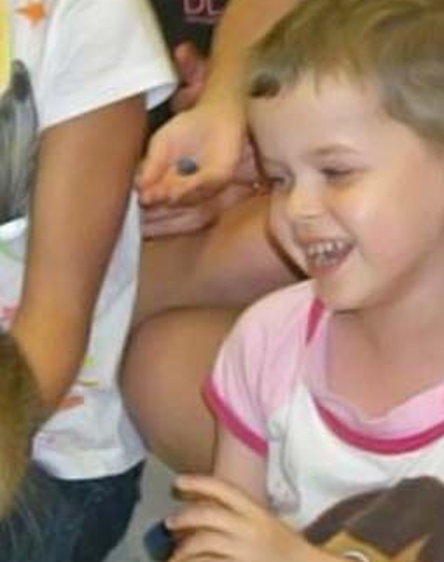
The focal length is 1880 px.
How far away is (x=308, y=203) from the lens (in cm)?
149

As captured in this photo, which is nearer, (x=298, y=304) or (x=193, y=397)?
(x=298, y=304)

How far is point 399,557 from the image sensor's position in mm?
1577

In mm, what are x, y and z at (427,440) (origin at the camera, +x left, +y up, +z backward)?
(-168, -131, -1544)

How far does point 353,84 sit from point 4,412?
398 mm

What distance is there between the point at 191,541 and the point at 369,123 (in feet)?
1.19

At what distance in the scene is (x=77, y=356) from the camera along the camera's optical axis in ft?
6.07

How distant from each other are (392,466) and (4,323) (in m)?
0.50

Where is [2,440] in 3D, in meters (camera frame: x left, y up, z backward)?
(0.18, -0.13, -1.56)

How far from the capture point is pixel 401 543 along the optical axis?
5.17ft

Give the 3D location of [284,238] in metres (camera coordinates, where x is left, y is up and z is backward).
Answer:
(-0.05, 0.03, -1.53)

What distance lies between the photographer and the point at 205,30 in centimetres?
234

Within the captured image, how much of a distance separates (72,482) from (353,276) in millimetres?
610

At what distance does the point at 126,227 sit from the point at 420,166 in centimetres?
57

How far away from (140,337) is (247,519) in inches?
26.4

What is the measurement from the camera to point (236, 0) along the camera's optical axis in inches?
85.4

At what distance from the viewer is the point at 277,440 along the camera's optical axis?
163 cm

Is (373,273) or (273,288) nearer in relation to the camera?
(373,273)

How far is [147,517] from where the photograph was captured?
2.18 meters

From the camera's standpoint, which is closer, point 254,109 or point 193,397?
point 254,109

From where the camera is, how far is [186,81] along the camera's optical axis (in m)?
2.27
